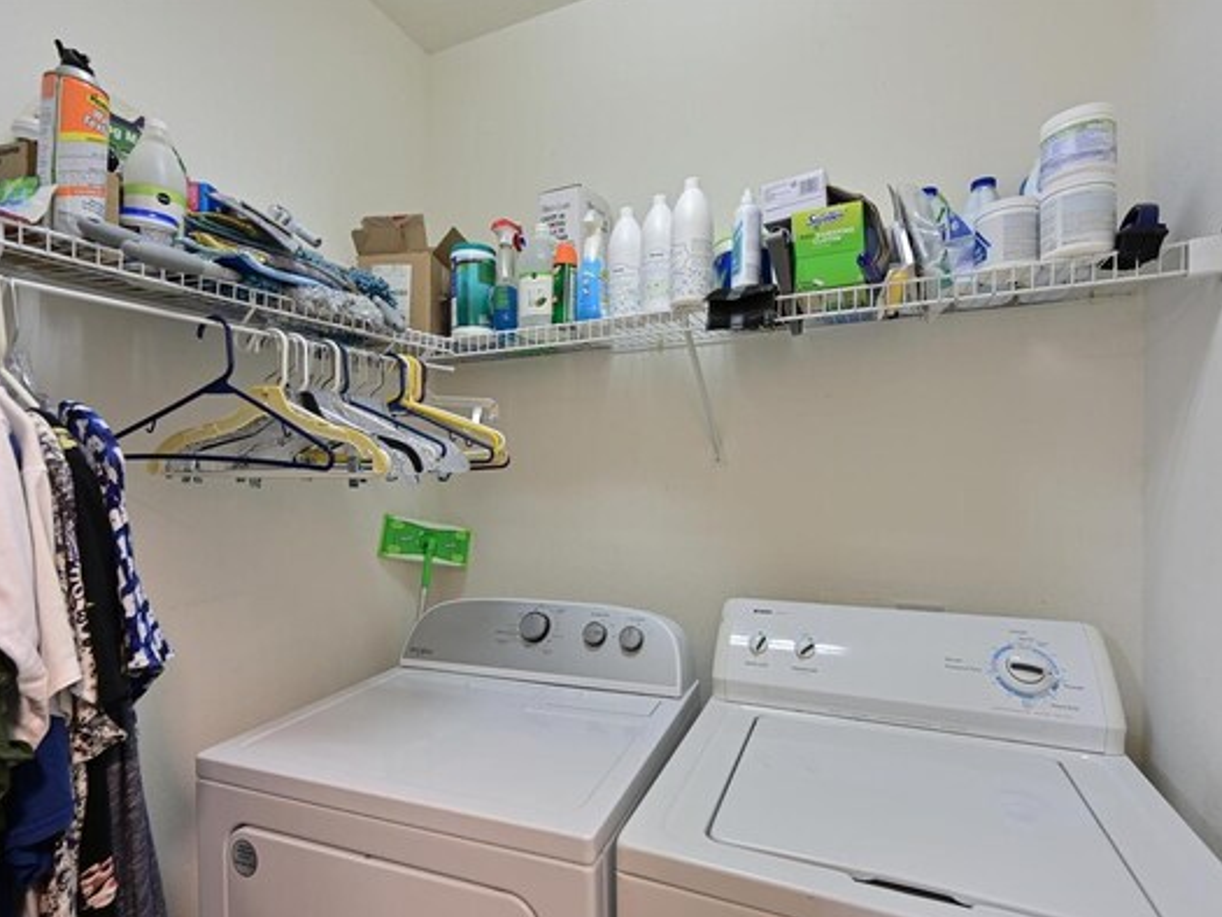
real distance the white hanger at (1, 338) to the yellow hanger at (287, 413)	0.36 m
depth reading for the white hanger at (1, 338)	0.93 m
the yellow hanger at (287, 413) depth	1.18 m
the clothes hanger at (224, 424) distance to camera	1.23 m
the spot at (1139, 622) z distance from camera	1.42 m
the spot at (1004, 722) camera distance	1.31 m
